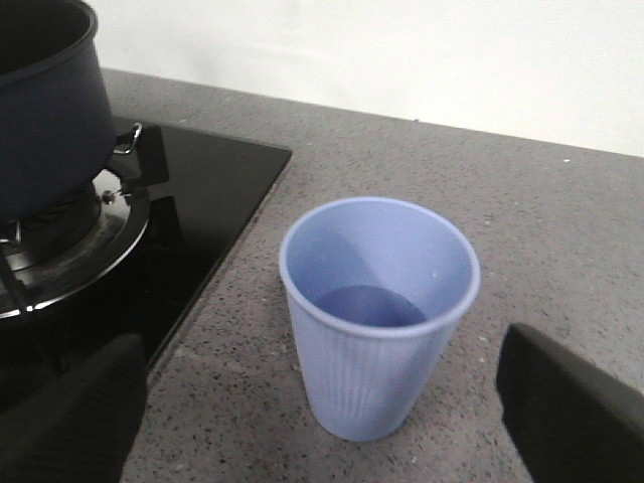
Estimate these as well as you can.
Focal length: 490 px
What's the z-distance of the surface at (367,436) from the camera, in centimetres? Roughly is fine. Somewhere near 25cm.
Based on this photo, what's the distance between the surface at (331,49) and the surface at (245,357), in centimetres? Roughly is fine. They're about 33cm apart.
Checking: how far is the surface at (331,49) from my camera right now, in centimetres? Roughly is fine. Depth: 49cm.
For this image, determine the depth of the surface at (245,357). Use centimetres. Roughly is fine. It's roughly 29cm from the lens.
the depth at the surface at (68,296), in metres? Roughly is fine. It's roughly 0.31m from the lens.
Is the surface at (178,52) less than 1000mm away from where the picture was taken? yes
